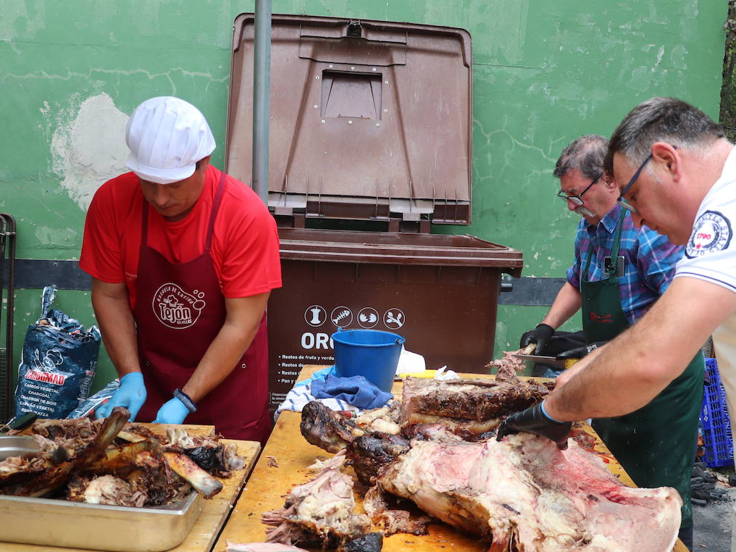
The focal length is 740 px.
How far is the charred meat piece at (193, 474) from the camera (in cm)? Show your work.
Edge pixels: (164, 452), (218, 493)
Physical size ≈ 19.5 cm
Size in pixels = sqrt((218 - 164)^2 + (493 - 452)^2) = 68 px
Depth = focal length * physical size / size in pixels = 740 * 19.5 / 68 = 212.2 cm
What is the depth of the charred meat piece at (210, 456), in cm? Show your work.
Edge pixels: (168, 429), (243, 468)
Physical size ≈ 28.5 cm
Size in pixels = sqrt((243 - 168)^2 + (468 - 429)^2) = 85 px
Depth = focal length * physical size / size in pixels = 740 * 28.5 / 85 = 248.1 cm
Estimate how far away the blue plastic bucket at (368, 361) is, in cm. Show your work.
Edge pixels: (332, 341), (404, 341)
Physical size ≈ 32.5 cm
Size in pixels = 404 - 332 = 72 px
Depth = focal length * physical size / size in pixels = 740 * 32.5 / 72 = 334.0 cm
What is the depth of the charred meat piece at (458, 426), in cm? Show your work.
Edge pixels: (402, 426), (496, 431)
Physical size ≈ 34.8 cm
Size in pixels = sqrt((496 - 402)^2 + (431 - 426)^2) = 94 px
Depth = focal length * physical size / size in pixels = 740 * 34.8 / 94 = 274.0 cm
